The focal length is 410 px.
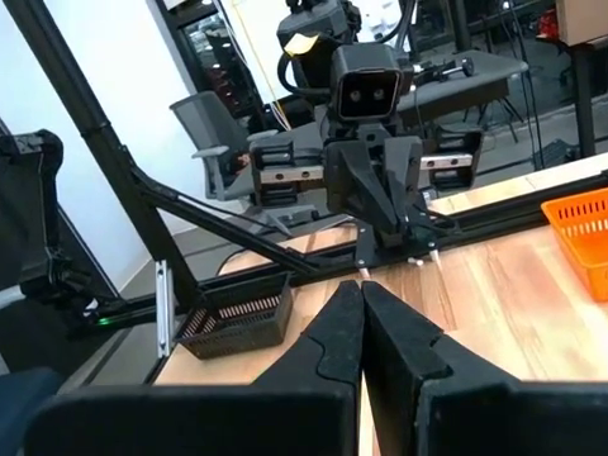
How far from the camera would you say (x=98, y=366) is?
238.6cm

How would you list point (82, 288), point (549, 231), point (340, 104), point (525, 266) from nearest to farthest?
point (340, 104) → point (525, 266) → point (549, 231) → point (82, 288)

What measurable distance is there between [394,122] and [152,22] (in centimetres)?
366.5

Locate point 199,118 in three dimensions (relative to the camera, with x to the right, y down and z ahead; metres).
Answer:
(-0.716, -0.756, 2.865)

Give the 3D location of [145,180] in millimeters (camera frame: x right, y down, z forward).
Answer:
(-241, -72, 636)

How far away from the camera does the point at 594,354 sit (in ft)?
1.182

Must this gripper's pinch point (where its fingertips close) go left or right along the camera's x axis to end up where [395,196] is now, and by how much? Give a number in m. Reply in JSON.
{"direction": "right", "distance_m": 0.046}

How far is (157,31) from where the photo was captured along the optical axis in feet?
11.129

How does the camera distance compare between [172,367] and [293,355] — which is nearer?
[293,355]

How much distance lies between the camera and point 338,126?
0.327 metres

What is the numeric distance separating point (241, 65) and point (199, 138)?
89.0 centimetres

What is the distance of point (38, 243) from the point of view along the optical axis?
720mm

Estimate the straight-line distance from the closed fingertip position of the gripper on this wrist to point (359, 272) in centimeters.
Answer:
53.5

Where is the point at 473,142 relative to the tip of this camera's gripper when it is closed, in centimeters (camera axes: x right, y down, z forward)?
(12.3, -8.9, 22.0)

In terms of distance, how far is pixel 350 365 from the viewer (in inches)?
2.46

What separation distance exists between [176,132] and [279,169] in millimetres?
3250

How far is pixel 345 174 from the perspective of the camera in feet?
0.996

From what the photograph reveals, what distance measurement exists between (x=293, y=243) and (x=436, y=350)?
753 millimetres

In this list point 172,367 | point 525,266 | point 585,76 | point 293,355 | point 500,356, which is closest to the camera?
point 293,355

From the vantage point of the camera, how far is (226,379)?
20.83 inches

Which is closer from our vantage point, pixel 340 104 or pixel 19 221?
pixel 340 104

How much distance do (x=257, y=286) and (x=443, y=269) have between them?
0.909 ft

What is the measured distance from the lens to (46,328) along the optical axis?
2.181 metres

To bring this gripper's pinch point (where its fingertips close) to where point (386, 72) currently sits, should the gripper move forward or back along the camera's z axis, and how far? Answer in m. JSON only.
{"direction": "forward", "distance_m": 0.186}

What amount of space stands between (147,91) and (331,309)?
11.393ft

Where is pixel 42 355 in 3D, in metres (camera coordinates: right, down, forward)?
(-1.314, 0.641, 2.119)
